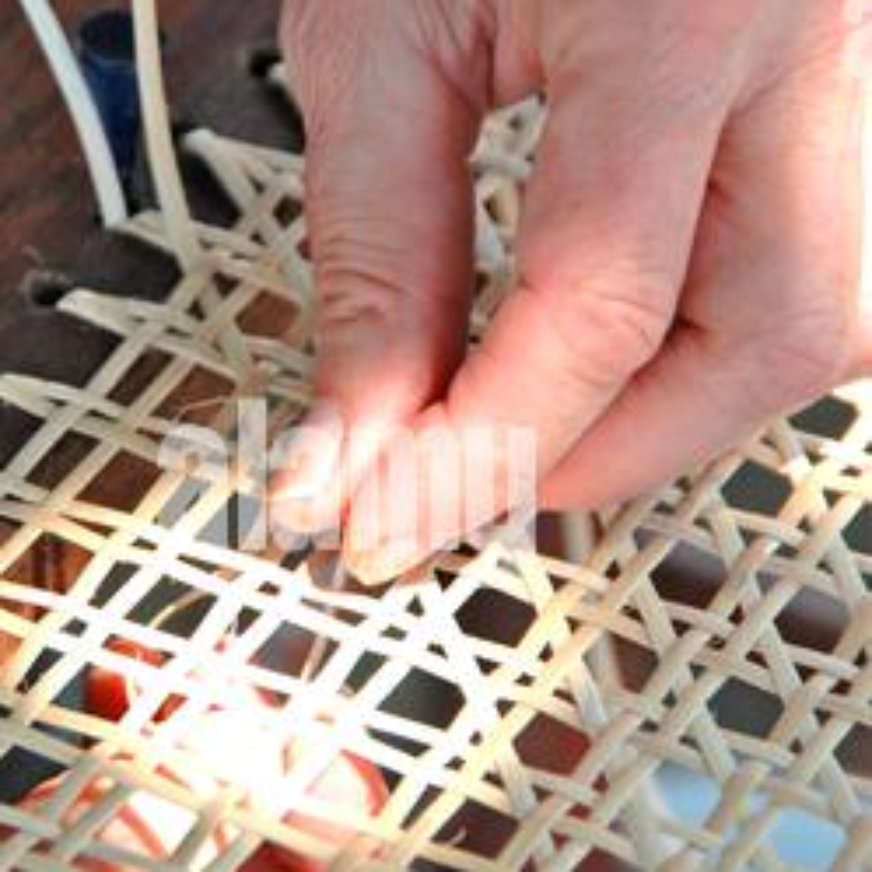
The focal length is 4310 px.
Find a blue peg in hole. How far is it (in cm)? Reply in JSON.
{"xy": [113, 85], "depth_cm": 63.0}
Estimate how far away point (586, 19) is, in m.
0.561
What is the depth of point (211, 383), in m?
0.607
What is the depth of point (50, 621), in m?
0.570
